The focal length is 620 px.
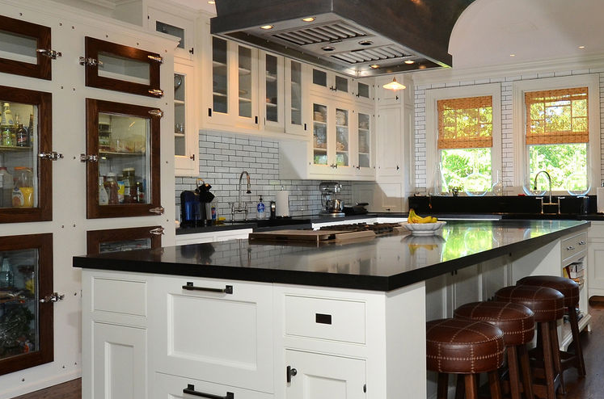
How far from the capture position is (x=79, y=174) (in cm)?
420

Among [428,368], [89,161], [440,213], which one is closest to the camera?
[428,368]

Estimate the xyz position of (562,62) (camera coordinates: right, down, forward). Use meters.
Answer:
(3.07, -1.61, 6.90)

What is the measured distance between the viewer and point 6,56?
3.87 m

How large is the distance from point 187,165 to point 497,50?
3598 mm

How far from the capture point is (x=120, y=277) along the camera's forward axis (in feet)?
8.75

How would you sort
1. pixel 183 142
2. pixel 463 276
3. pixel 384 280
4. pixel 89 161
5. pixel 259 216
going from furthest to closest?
pixel 259 216
pixel 183 142
pixel 89 161
pixel 463 276
pixel 384 280

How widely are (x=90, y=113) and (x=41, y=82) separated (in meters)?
0.35

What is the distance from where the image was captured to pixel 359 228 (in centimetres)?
375

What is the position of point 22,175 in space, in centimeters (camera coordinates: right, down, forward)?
(-162, -15, 400)

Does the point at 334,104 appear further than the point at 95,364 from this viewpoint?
Yes

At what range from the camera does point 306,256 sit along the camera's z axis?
2575 mm

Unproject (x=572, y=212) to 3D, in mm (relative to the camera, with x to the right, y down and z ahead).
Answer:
(3044, 151, 6628)

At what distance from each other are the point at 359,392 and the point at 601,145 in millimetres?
5906

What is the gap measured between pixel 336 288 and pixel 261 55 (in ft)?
13.9

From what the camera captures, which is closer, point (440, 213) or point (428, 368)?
point (428, 368)

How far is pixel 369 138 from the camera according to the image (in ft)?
25.7

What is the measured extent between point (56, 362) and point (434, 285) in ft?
8.14

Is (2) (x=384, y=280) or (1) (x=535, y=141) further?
(1) (x=535, y=141)

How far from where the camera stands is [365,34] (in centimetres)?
312

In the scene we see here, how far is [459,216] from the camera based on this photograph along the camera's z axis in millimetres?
7407

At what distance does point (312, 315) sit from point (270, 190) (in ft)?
15.1

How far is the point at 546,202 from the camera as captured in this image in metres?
6.84
